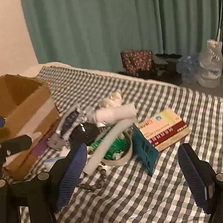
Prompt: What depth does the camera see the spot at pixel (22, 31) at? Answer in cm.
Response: 69.9 centimeters

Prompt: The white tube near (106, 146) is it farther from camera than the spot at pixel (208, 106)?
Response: no

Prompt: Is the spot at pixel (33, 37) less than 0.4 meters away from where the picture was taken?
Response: no

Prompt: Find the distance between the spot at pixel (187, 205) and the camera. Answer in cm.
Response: 21.3 centimeters

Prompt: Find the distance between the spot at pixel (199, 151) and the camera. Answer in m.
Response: 0.285 meters

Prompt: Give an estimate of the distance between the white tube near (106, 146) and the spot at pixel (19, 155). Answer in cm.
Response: 20.6 centimeters

